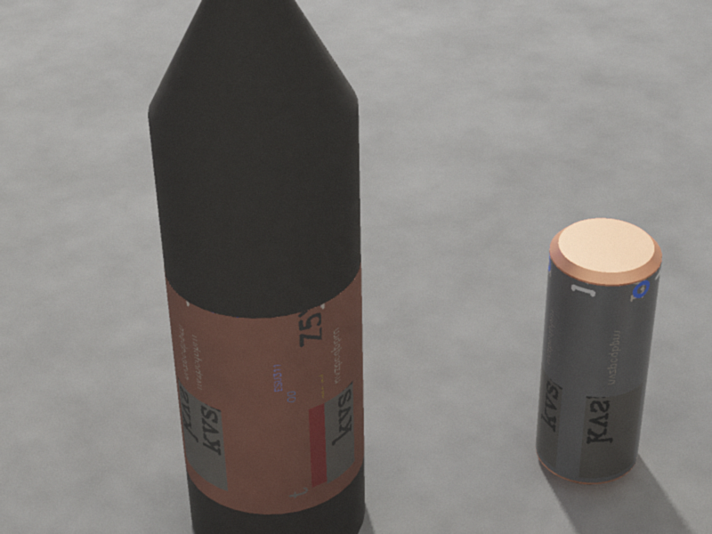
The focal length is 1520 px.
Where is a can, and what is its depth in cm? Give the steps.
Position in the image: (596, 349)
Opposite edges: (586, 484), (608, 219)
Size in pixels = sqrt((608 - 586)^2 + (484 - 219)^2) = 266 px
Physical size: about 13.9 cm
Distance = focal length * physical size / size in pixels = 1520 * 13.9 / 266 = 79.4 cm
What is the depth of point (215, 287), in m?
0.64
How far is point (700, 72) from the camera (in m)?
1.14
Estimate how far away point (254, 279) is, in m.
0.63
